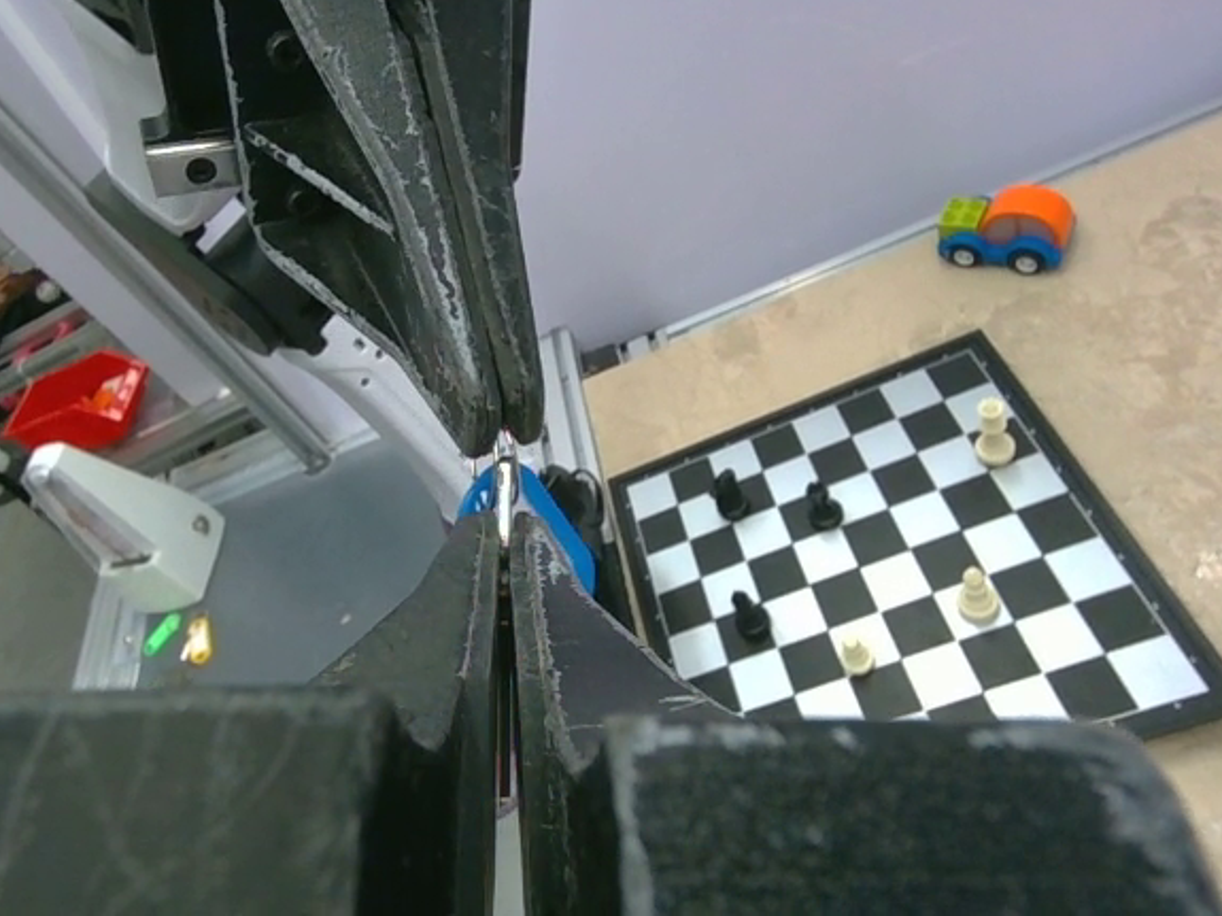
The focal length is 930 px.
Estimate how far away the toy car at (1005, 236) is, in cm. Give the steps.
True span ~ 5.9 cm
Edges: (1005, 190), (1005, 264)
Span in pixels = 264 - 190 = 74 px
Distance from the camera = focal length * true span / span in pixels = 930 * 5.9 / 74 = 74.1 cm
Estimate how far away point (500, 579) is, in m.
0.112
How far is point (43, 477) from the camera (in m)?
0.829
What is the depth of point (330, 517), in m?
0.931
